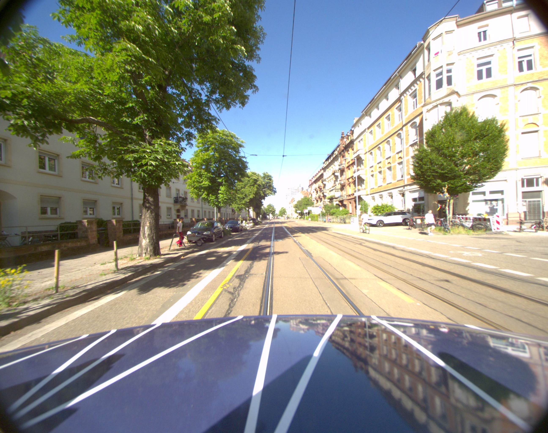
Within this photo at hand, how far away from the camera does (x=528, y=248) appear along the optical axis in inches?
323

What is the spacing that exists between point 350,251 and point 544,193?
2196 centimetres

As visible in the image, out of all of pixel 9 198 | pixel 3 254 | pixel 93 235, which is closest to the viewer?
pixel 3 254

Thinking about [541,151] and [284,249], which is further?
[541,151]

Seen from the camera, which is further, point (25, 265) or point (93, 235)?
point (93, 235)

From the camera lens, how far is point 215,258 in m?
8.25

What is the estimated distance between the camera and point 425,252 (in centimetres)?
785

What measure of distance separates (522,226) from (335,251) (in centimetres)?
1782

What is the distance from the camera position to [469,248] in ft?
27.5

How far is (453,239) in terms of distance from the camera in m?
11.4

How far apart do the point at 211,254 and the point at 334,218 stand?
97.7ft

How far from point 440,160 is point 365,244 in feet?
32.3

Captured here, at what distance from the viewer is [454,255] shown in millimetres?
7186

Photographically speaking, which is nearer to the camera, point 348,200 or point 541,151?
point 541,151

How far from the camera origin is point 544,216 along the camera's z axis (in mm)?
16746

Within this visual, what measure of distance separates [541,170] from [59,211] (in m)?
38.8

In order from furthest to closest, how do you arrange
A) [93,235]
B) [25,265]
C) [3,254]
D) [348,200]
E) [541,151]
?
[348,200]
[541,151]
[93,235]
[25,265]
[3,254]

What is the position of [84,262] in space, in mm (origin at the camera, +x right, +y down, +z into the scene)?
(-7559, 1753, 7627)

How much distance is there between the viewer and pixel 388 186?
2856cm

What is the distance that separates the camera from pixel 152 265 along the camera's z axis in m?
6.88

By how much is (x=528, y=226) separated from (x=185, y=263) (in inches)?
984

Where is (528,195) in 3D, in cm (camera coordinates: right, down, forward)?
(2276, -212, 1731)

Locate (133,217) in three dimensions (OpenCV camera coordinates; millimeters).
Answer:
(-15090, -73, 20521)
